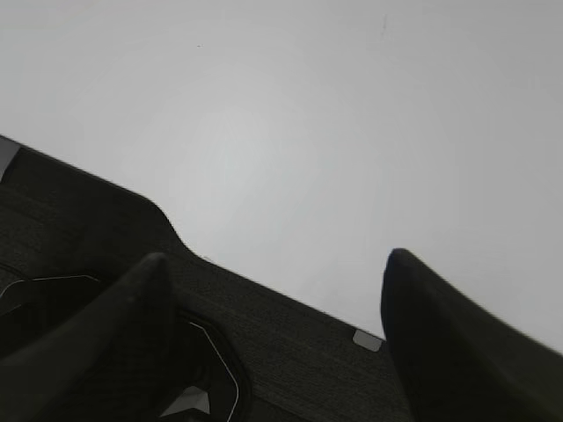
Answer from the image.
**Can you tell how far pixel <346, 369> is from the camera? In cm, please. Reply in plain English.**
Seen from the camera, pixel <346, 369> lies at a depth of 94.6 cm.

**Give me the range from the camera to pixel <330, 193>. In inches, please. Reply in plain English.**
The distance from the camera to pixel <330, 193> is 12.4 in.

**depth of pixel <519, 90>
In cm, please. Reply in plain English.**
In this image, the depth of pixel <519, 90> is roughly 33.9 cm.

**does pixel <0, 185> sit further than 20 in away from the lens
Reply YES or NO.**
YES.

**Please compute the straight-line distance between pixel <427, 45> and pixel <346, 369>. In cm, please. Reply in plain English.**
From pixel <427, 45> to pixel <346, 369> it is 78.0 cm.

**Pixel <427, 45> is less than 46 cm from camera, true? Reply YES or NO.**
YES.

